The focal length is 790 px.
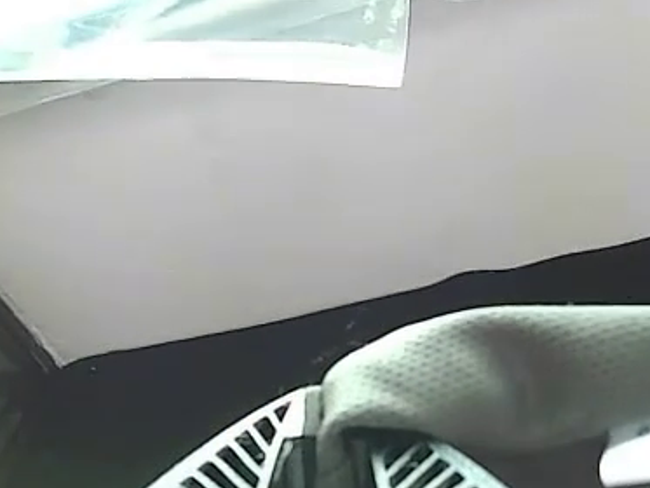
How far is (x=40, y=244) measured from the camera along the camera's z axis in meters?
0.654

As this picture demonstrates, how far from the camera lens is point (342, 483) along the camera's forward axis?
0.394 ft

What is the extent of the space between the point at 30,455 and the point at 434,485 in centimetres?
64.0

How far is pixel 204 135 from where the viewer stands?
56.6 centimetres

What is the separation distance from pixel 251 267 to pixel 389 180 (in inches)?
5.53

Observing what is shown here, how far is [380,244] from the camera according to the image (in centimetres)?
60.3

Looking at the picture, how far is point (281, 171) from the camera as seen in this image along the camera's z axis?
575 mm

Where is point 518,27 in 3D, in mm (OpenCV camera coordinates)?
(118, -133, 486)

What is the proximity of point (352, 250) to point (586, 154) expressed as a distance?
18.6 centimetres

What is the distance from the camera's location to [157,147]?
57.8 centimetres

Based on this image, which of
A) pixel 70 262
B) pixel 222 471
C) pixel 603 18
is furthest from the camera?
pixel 70 262

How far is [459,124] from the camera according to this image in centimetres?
53.2

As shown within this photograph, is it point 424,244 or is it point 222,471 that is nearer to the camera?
point 222,471

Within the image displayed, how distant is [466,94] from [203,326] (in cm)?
30.9

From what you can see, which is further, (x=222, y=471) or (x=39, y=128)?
(x=39, y=128)

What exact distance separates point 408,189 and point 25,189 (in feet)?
0.945

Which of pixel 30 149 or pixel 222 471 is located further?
pixel 30 149

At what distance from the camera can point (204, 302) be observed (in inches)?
26.30

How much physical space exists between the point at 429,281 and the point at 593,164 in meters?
0.156

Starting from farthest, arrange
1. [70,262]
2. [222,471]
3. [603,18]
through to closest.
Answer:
1. [70,262]
2. [603,18]
3. [222,471]

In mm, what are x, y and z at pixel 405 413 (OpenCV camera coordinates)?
(12, 25, 117)

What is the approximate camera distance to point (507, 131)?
53.1cm

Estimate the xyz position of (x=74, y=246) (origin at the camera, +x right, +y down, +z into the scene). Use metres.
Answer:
(-0.199, 0.003, 0.650)
